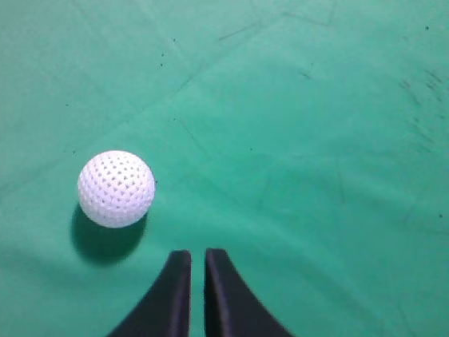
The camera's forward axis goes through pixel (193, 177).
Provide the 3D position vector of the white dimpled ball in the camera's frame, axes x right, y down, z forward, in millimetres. (-38, 2, 191)
